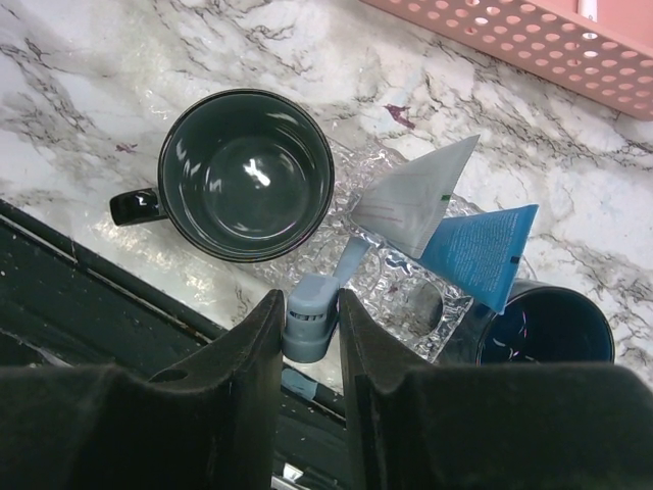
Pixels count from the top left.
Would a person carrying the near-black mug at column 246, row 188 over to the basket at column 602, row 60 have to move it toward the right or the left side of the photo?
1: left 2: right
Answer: 2: right
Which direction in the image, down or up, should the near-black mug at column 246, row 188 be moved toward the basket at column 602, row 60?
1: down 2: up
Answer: 2: up
